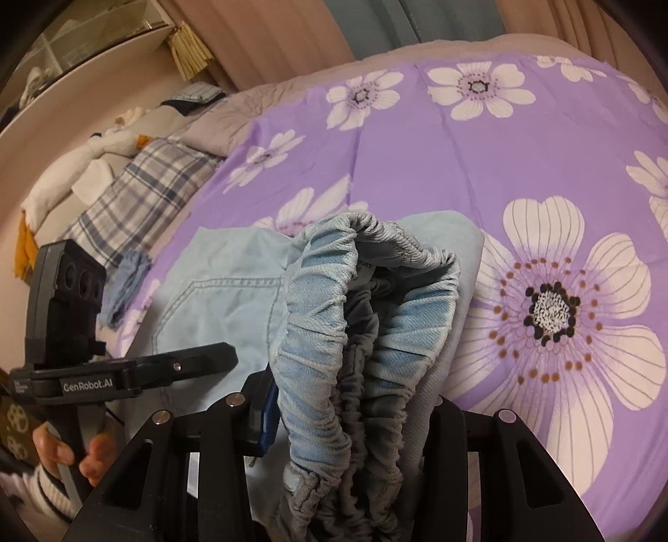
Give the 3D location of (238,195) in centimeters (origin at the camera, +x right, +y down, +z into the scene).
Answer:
(-21.3, -20.5, 52.9)

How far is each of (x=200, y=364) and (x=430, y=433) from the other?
0.14m

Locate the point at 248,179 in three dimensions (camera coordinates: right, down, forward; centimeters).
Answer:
(-20.5, -26.2, 56.8)

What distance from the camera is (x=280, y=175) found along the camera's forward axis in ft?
1.58

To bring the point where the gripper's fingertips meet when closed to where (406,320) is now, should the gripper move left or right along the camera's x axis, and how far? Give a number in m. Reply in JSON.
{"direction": "right", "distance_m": 0.024}

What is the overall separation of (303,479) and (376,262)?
74 millimetres

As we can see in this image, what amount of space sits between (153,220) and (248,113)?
601 mm

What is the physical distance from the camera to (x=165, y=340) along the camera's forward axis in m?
0.17

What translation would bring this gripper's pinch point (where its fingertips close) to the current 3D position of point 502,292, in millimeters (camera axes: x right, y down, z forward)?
(116, -32, 21)

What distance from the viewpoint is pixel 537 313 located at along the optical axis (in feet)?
0.43

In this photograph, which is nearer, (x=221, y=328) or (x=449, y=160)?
(x=221, y=328)

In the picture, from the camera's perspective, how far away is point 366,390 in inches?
3.13

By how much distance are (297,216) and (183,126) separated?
1.10 m

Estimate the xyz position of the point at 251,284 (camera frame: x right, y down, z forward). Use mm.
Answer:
(-57, -1, 176)

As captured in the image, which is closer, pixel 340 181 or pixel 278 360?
pixel 278 360

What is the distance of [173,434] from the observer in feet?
0.20

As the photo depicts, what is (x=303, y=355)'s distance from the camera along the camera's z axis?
0.07 meters

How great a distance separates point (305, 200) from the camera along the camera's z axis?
0.35 meters

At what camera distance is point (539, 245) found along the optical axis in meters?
0.15

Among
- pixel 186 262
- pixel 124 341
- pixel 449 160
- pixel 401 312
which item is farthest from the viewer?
pixel 124 341

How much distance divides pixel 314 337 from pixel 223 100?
4.650 ft

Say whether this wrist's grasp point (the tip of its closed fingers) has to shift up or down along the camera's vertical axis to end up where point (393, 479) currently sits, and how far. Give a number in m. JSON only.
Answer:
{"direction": "down", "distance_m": 0.024}

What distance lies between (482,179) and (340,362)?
0.844 feet

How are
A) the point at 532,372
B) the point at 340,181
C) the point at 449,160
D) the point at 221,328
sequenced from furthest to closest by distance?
the point at 340,181 > the point at 449,160 > the point at 221,328 > the point at 532,372

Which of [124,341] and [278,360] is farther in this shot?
[124,341]

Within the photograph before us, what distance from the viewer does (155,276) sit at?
1.601ft

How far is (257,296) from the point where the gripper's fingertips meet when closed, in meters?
0.07
